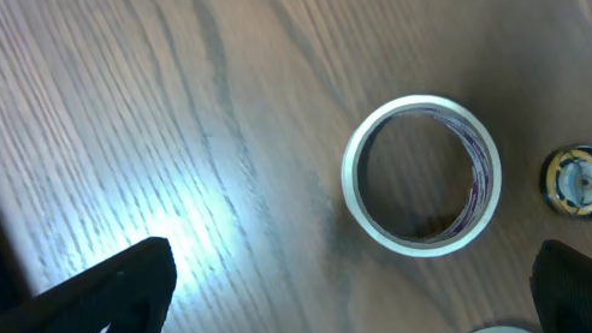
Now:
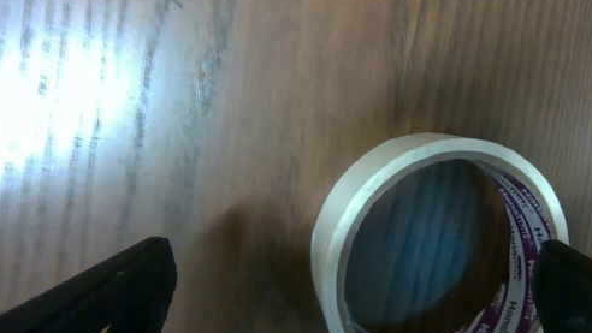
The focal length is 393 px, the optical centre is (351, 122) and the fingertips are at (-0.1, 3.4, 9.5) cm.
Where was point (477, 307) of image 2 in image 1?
[464, 188]
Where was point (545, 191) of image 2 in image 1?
[443, 103]
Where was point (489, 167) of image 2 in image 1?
[410, 111]
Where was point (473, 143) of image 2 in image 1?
[387, 106]
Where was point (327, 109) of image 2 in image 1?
[311, 136]
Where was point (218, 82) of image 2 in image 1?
[251, 158]
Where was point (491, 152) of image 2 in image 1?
[399, 104]
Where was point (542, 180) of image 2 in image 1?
[436, 99]
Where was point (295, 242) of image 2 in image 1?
[339, 212]
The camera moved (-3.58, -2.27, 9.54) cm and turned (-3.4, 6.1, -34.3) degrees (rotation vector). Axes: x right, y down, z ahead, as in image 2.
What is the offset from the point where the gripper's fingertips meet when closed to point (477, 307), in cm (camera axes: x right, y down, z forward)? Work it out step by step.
Match in image 1: (464, 188)
Lens distortion: small
Without the rotation = (464, 188) rotated by (3.4, -6.1, 34.3) degrees = (373, 203)
Parallax in x = 373 - 477 = -104 px
Pixels from centre = 373 - 351 = 22 px
Depth = (focal length * move right - pixels from centre * move ahead) / parallax = (393 * (-3.58) - 22 * 9.54) / (-104) = (-1406.94 - 209.88) / (-104) = -1616.82 / (-104) = 15.5 cm
Right of the camera = (x - centre x) * depth / focal length = (477 - 351) * 15.5 / 393 = 5.0 cm
Down from the camera = (y - centre y) * depth / focal length = (307 - 122) * 15.5 / 393 = 7.3 cm
From the fingertips = (right, down, depth) - fingertips = (5.0, 7.3, 15.5) - (-0.1, 3.4, 9.5) = (5.1, 3.9, 6.0) cm
Between the fingers? no
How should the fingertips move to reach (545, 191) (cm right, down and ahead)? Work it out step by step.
Match in image 1: (443, 103)
Lens distortion: small
Without the rotation = (443, 103) rotated by (3.4, -6.1, 34.3) degrees = (404, 124)
Parallax in x = 404 - 545 = -141 px
Pixels from centre = 404 - 351 = 53 px
Depth = (focal length * move right - pixels from centre * move ahead) / parallax = (393 * (-3.58) - 53 * 9.54) / (-141) = (-1406.94 - 505.62) / (-141) = -1912.56 / (-141) = 13.6 cm
Right of the camera = (x - centre x) * depth / focal length = (545 - 351) * 13.6 / 393 = 6.7 cm
Down from the camera = (y - centre y) * depth / focal length = (191 - 122) * 13.6 / 393 = 2.4 cm
From the fingertips = (right, down, depth) - fingertips = (6.7, 2.4, 13.6) - (-0.1, 3.4, 9.5) = (6.8, -1.0, 4.1) cm
Between the fingers? no
